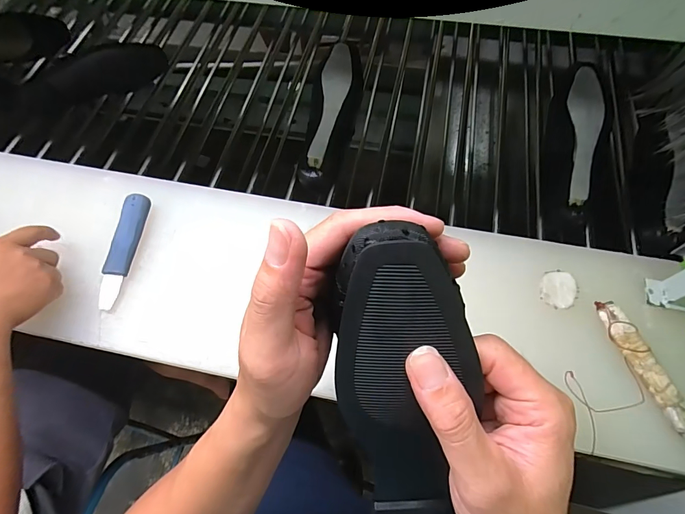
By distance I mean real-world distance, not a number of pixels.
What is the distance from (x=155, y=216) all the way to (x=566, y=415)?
50.2cm

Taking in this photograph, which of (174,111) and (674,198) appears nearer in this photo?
(674,198)

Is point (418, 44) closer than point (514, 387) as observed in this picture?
No

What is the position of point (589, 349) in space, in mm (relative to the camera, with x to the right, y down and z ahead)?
(272, 102, 410)

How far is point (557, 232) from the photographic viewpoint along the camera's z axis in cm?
53.6

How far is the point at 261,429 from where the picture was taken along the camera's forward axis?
0.228 m

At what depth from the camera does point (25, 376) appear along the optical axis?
0.498 metres

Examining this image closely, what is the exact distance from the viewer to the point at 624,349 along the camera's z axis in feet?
1.321

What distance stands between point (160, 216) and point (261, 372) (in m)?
0.399

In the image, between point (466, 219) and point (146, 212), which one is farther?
point (466, 219)

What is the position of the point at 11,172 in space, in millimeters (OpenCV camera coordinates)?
(-499, -127, 562)

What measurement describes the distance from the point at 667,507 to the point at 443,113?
2.676ft

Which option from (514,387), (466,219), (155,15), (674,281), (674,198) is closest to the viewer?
(514,387)

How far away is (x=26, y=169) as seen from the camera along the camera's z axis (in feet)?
1.858

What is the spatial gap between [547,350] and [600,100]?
1.262 feet

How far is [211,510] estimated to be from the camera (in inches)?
9.94

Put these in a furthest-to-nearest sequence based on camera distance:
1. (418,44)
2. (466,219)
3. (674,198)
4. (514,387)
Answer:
(418,44)
(466,219)
(674,198)
(514,387)

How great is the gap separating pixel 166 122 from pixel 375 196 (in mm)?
507

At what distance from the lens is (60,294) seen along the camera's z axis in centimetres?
44.4

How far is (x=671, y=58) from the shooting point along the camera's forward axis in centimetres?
56.1

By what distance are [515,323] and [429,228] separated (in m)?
0.306

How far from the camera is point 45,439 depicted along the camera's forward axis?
0.510 meters

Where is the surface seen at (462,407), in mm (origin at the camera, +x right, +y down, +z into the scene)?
(58, 73, 181)
